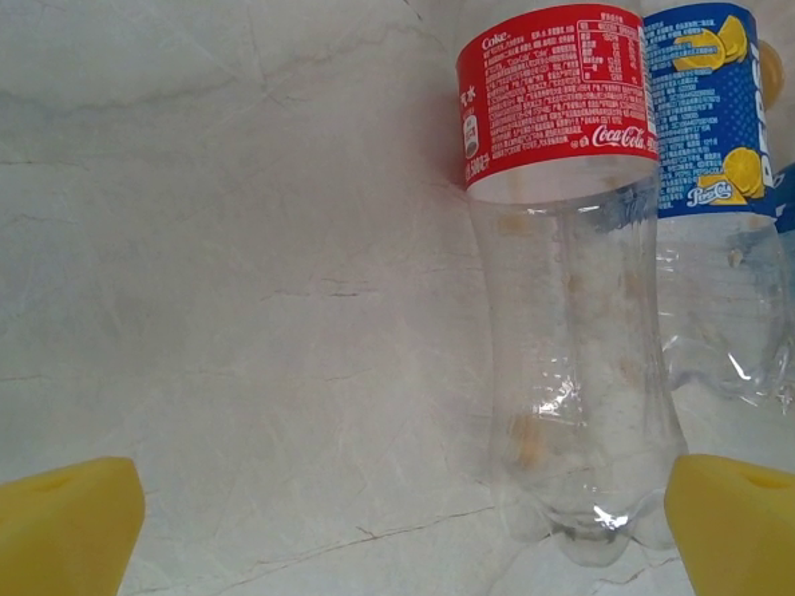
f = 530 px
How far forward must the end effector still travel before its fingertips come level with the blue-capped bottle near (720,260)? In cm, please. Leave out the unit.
12.1
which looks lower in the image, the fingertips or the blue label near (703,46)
the fingertips
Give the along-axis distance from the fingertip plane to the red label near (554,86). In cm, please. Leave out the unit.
10.0
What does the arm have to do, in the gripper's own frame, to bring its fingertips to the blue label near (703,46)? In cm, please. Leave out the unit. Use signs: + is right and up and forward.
[11.0, 6.8, 13.9]
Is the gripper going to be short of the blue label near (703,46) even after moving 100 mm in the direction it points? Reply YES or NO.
YES
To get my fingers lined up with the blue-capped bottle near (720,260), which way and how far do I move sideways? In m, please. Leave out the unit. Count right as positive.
0.127
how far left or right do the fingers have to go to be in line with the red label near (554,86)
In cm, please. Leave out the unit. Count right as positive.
4.6
